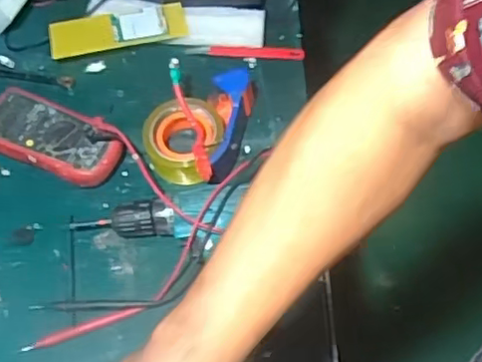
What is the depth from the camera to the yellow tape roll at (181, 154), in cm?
77.5
